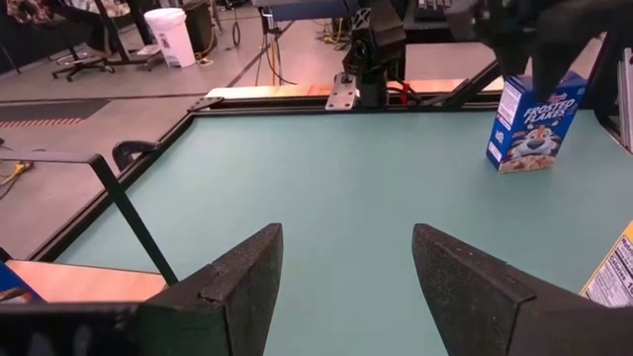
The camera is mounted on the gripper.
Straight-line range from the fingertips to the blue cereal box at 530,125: 374 mm.
